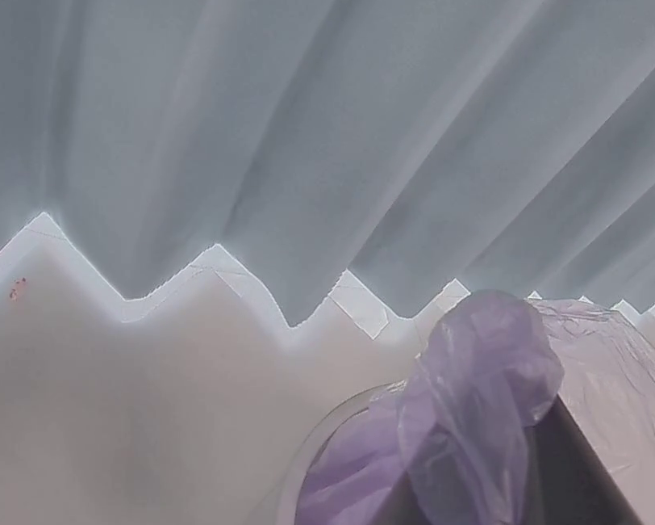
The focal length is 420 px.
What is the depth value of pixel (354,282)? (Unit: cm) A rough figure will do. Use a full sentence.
Pixel (354,282) has a depth from the camera of 68 cm.
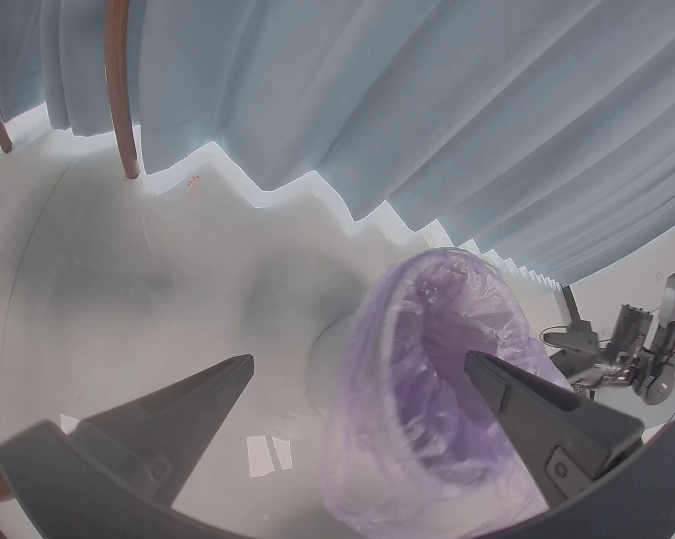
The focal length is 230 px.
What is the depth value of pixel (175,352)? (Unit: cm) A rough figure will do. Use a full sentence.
Pixel (175,352) has a depth from the camera of 26 cm.
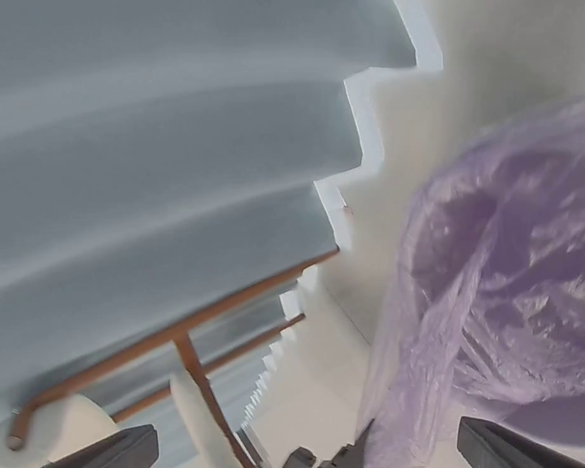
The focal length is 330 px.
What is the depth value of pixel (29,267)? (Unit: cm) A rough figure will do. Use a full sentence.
Pixel (29,267) has a depth from the camera of 31 cm.
